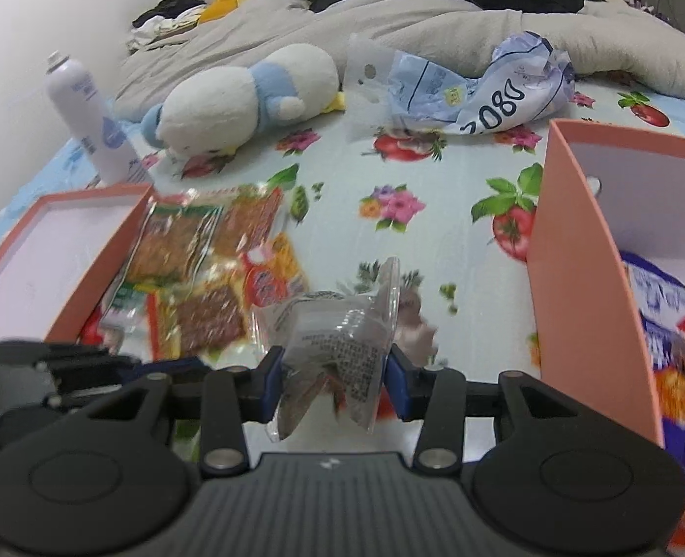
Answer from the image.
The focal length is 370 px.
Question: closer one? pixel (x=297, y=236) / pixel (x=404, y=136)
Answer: pixel (x=297, y=236)

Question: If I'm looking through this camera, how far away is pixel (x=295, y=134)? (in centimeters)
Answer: 42.8 centimeters

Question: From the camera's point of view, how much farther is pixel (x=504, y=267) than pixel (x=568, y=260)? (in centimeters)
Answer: 9.6 centimeters

